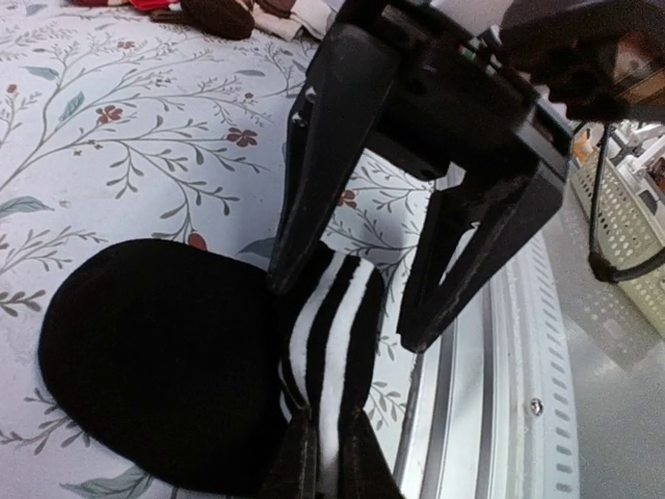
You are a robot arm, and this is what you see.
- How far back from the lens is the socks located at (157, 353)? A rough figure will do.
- 9 cm
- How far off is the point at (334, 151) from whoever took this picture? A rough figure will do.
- 9 cm
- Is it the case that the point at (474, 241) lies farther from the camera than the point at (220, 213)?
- no
